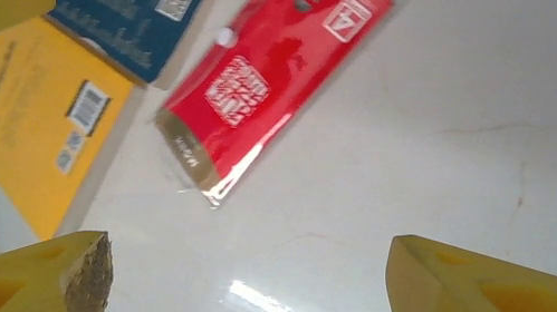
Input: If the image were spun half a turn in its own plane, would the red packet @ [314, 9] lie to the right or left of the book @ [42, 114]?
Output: left
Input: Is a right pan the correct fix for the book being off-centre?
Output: no
